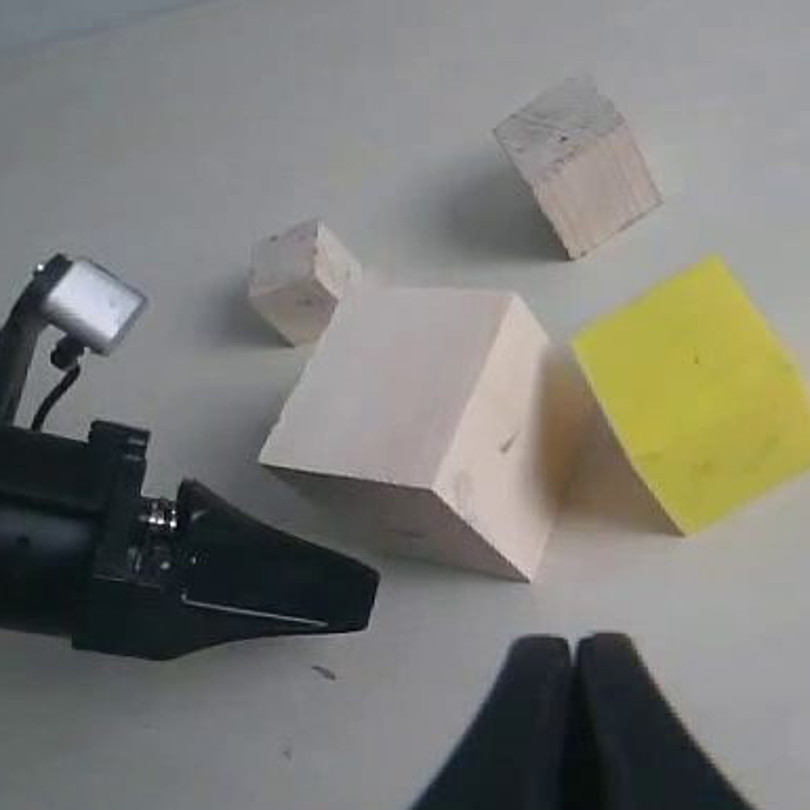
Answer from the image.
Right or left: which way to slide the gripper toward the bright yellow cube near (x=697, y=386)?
To center on the bright yellow cube near (x=697, y=386), the arm must translate right.

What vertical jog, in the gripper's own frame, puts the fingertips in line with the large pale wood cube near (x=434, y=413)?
The up/down offset of the large pale wood cube near (x=434, y=413) from the tool axis, in gripper coordinates, is 4.5 centimeters down.

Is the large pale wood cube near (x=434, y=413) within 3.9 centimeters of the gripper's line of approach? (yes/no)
no

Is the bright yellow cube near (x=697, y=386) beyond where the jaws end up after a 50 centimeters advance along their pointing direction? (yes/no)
no

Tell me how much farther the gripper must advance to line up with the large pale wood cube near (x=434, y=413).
Moving straight along its axis, the tool tip reaches the level of the large pale wood cube near (x=434, y=413) after 23.1 centimeters.

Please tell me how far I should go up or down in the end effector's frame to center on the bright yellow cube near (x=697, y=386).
For the arm to point straight at the bright yellow cube near (x=697, y=386), its up/down shift in gripper coordinates is 3.2 centimeters down.

